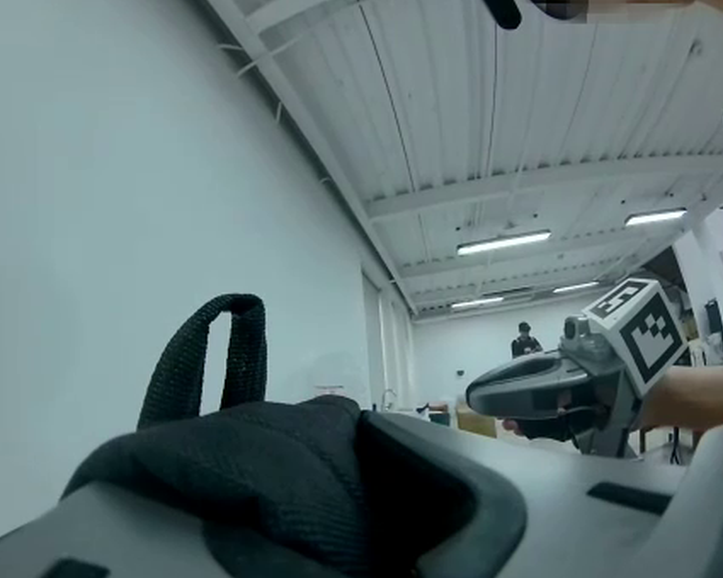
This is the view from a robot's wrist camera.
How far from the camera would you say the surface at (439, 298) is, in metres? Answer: 5.552 m
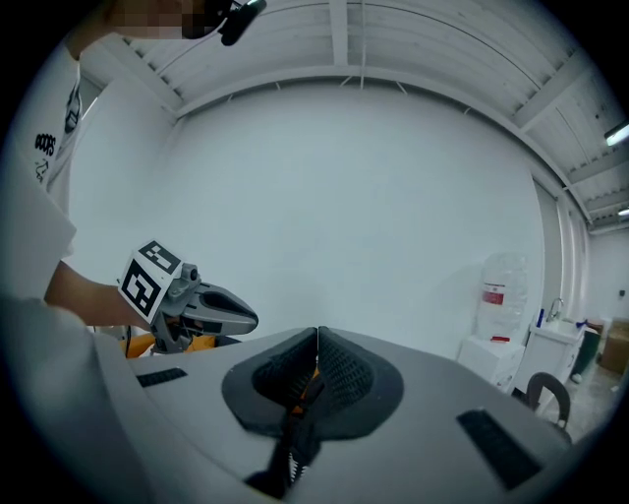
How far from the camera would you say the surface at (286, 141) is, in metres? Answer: 0.961 m
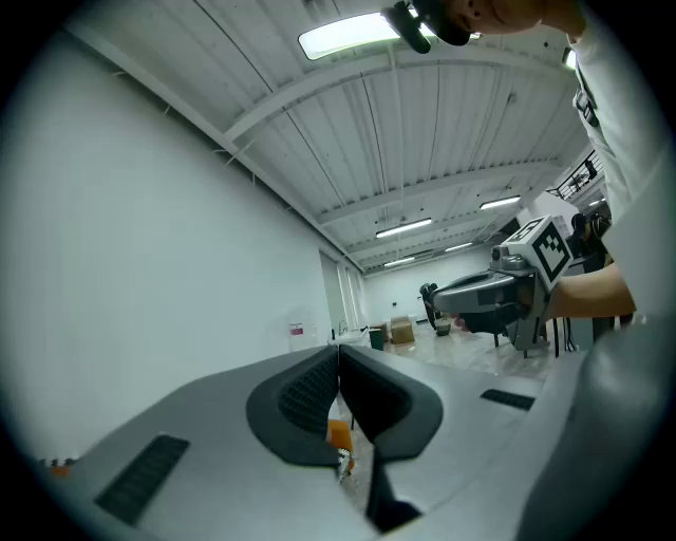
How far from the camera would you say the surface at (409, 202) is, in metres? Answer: 3.170 m
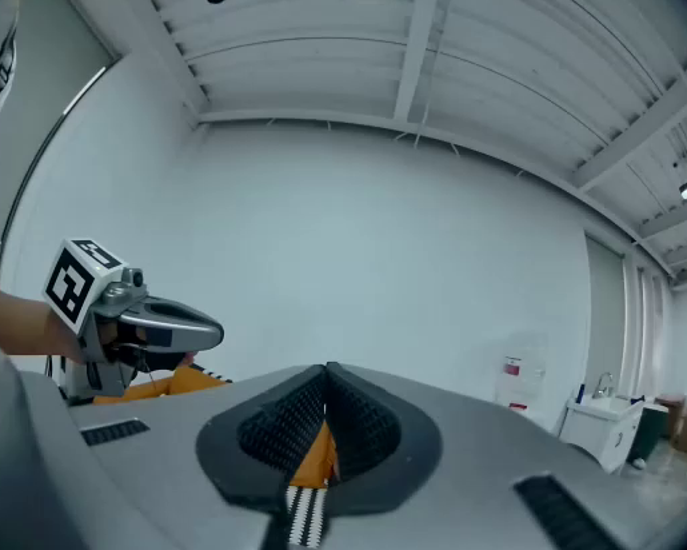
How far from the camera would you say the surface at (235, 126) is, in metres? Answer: 1.718 m
